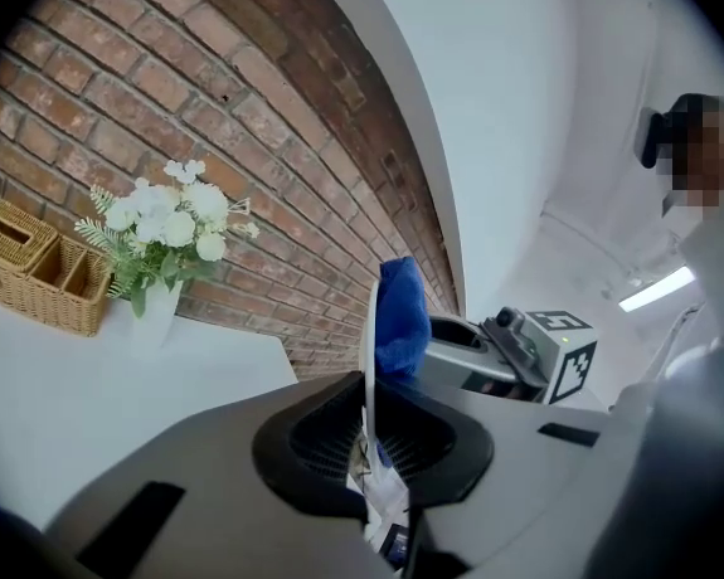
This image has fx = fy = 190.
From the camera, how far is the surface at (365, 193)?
About 18.3 inches
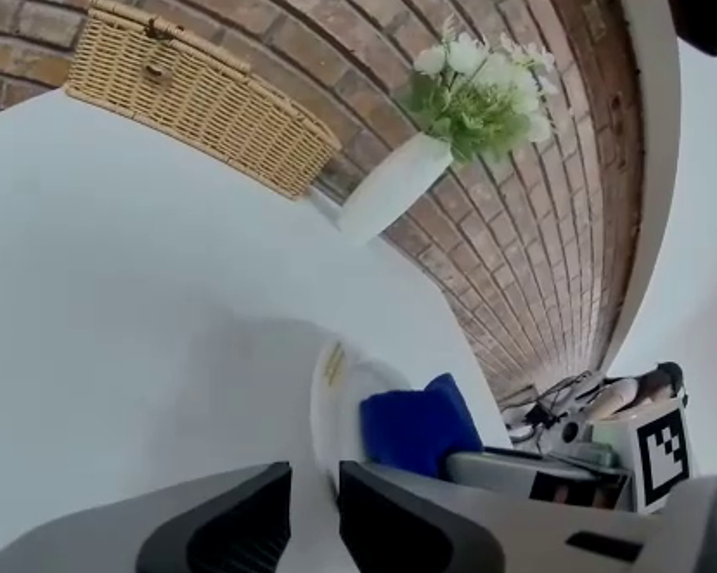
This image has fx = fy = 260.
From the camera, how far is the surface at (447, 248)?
About 25.3 inches
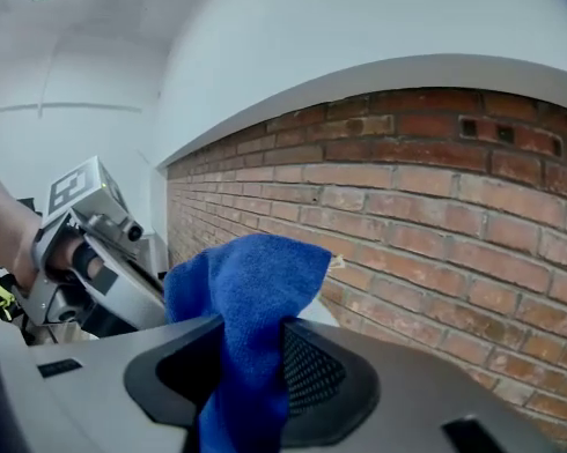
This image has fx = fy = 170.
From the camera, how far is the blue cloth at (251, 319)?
About 3.7 inches
